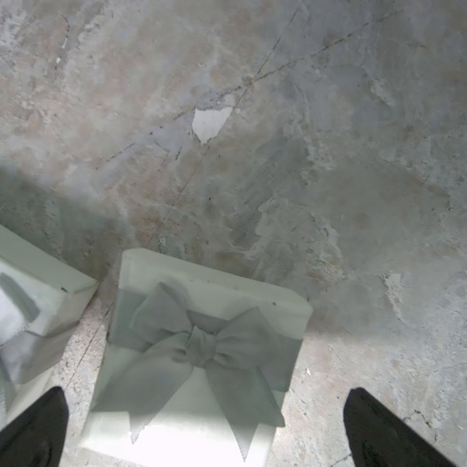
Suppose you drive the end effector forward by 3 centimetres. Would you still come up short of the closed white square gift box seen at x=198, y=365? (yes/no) no
